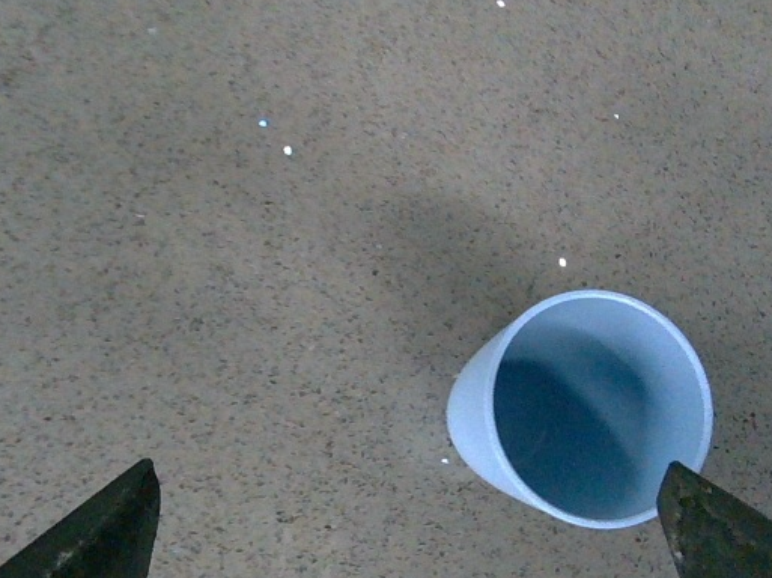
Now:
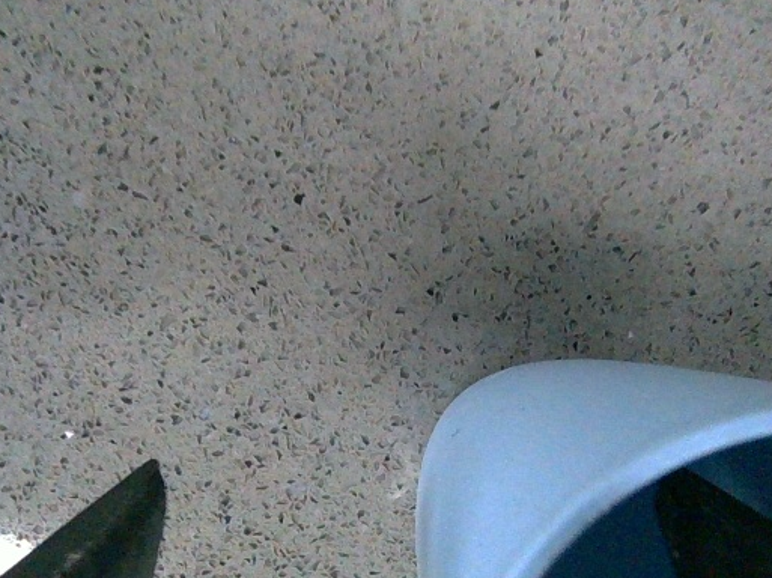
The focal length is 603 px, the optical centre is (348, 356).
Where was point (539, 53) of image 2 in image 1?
[498, 205]
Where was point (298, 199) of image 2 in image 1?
[375, 273]
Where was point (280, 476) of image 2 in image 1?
[364, 427]
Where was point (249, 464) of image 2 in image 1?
[345, 419]
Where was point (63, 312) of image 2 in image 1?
[240, 330]
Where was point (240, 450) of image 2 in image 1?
[340, 411]
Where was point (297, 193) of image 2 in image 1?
[374, 270]
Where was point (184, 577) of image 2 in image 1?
[304, 490]
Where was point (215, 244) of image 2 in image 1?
[329, 295]
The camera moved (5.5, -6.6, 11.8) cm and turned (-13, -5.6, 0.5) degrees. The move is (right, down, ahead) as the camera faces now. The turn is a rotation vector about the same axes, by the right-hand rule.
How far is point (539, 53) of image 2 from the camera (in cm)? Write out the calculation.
Match in image 1: (498, 205)
Lens distortion: small
Corrected for the turn = (498, 205) rotated by (13, 5.6, -0.5) degrees = (577, 38)
Shift in x = 577 - 539 = 38 px
Pixels from centre = 577 - 348 = 229 px
Depth = (focal length * move right - pixels from centre * move ahead) / shift = (603 * 5.5 - 229 * 11.8) / 38 = (3316.5 - 2702.2) / 38 = 614.3 / 38 = 16.2 cm
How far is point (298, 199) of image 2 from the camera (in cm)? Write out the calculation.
Match in image 1: (375, 273)
Lens distortion: small
Corrected for the turn = (375, 273) rotated by (13, 5.6, -0.5) degrees = (437, 124)
Shift in x = 437 - 298 = 139 px
Pixels from centre = 437 - 348 = 89 px
Depth = (focal length * move right - pixels from centre * move ahead) / shift = (603 * 5.5 - 89 * 11.8) / 139 = (3316.5 - 1050.2) / 139 = 2266.3 / 139 = 16.3 cm
